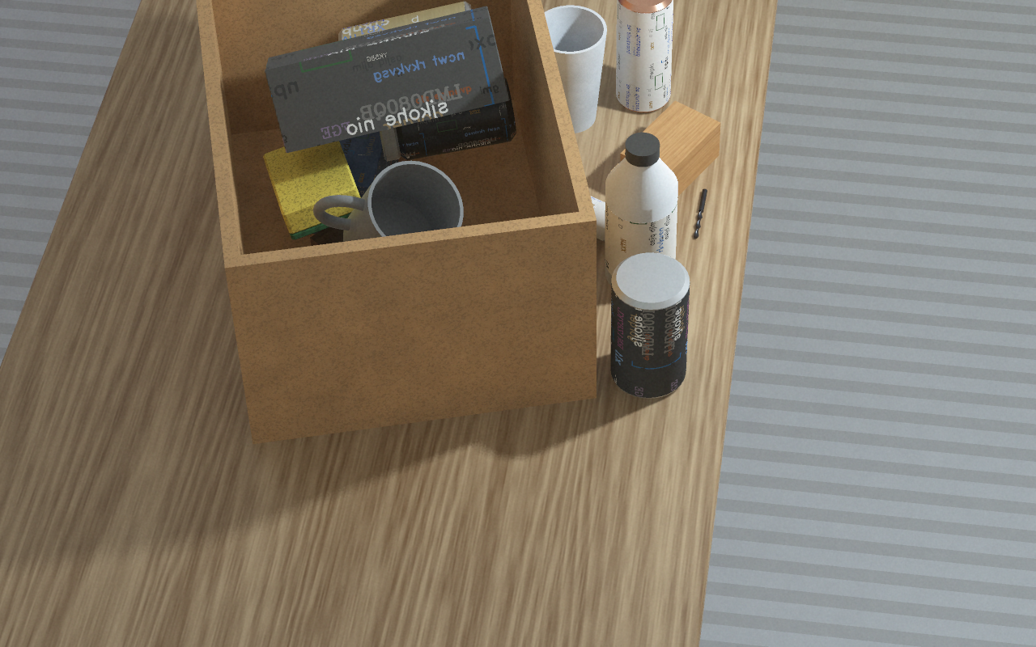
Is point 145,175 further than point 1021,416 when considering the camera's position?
No

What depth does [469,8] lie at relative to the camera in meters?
2.223

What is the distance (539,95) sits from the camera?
86.05 inches

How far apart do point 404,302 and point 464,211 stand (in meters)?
0.298

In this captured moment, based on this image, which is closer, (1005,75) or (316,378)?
(316,378)

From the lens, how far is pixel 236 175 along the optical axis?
2355 mm

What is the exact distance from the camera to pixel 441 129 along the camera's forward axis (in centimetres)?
222.7

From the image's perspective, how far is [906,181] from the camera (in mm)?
3438

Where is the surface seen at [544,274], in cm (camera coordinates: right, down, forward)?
(2.2, -4.0, 203.6)

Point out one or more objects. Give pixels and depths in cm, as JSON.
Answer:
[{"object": "cup", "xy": [579, 59], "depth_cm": 230.6}, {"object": "sponge", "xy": [309, 184], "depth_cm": 218.5}]

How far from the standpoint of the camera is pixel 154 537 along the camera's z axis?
2070mm

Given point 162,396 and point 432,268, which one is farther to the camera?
point 162,396

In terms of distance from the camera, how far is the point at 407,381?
6.912 feet

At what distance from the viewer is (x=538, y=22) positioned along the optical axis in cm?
216.4

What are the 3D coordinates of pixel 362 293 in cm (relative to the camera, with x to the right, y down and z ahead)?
(-12.7, -2.5, 201.9)

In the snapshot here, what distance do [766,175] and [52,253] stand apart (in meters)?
1.400

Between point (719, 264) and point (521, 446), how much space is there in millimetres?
277

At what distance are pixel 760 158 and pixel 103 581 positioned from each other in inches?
64.86
